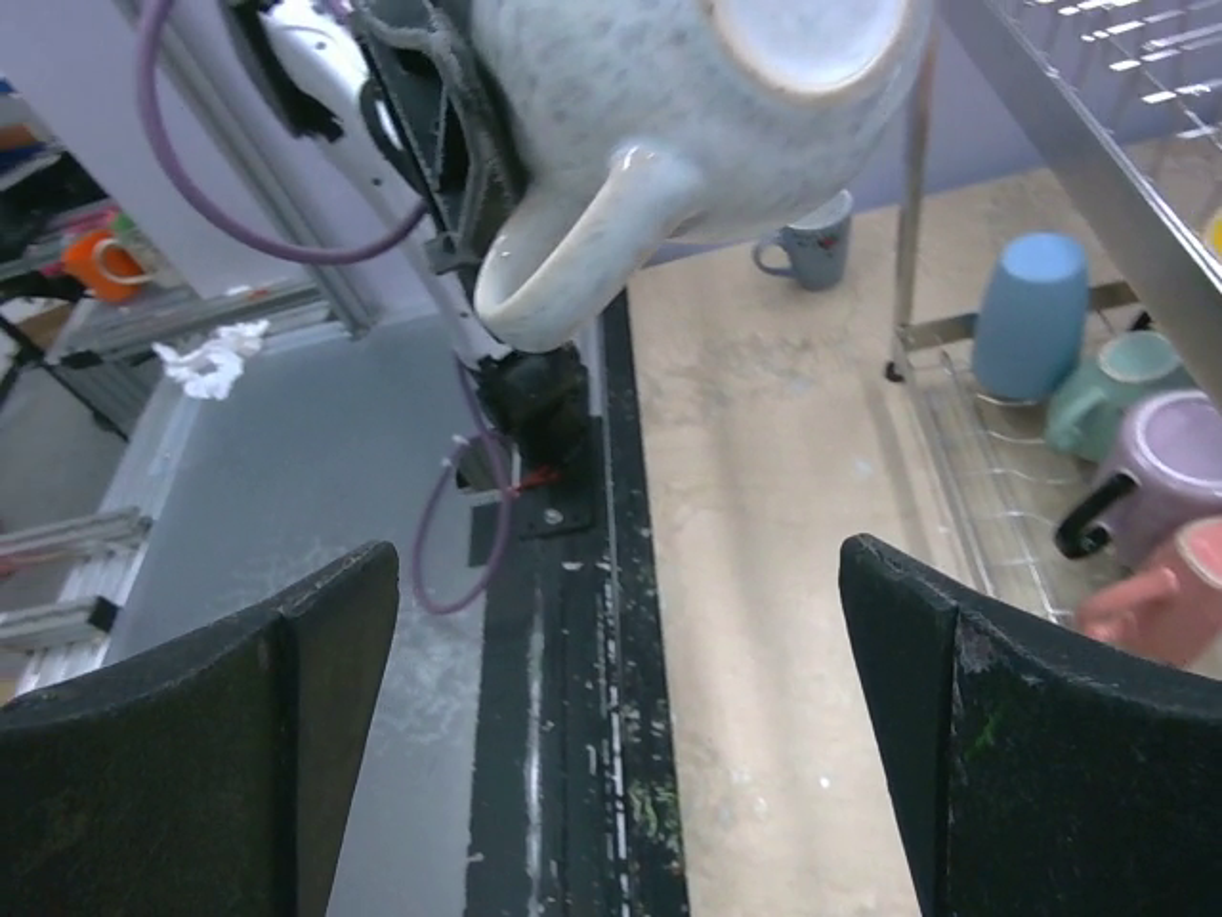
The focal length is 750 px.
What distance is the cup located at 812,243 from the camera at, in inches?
Maybe 27.8 in.
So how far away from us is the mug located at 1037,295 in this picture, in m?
Looks like 0.504 m.
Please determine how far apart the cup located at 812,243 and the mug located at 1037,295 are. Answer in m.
I'd say 0.245 m.
